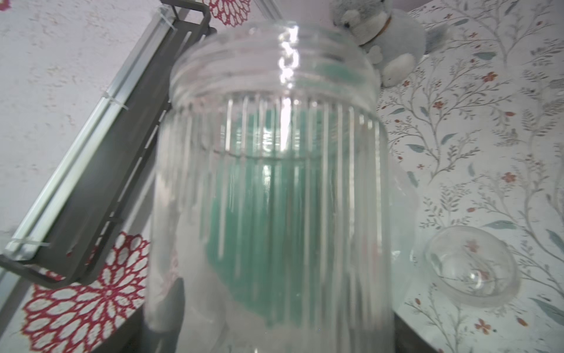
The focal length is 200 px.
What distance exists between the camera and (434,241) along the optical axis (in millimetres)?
308

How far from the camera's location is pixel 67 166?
0.30 m

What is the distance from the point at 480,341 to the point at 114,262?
556mm

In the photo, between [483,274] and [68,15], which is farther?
[68,15]

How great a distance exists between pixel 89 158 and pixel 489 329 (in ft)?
1.97

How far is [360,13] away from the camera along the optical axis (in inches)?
14.20

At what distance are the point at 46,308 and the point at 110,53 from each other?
0.41 m

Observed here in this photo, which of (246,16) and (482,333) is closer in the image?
(482,333)

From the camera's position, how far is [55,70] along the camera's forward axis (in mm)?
313

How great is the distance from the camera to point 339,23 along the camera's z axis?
402 mm

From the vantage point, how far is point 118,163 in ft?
1.04

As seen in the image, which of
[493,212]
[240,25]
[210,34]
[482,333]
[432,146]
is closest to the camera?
[482,333]

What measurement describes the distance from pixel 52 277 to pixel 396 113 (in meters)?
0.64

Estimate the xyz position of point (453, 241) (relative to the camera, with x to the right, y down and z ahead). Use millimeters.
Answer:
(278, 94, 295)

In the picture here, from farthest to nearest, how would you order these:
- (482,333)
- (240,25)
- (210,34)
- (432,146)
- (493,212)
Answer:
(240,25) > (210,34) > (432,146) > (493,212) > (482,333)

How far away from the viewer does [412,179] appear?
1.187 ft

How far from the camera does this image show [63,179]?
0.29 metres

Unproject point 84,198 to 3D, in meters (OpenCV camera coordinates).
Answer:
(-0.270, 0.032, 0.290)

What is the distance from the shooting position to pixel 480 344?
0.802 feet

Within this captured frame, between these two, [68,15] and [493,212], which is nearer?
[493,212]

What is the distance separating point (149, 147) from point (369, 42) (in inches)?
18.36

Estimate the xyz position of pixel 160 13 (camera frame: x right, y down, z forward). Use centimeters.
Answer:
(-22.3, -31.6, 41.1)

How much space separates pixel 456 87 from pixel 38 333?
0.80 metres
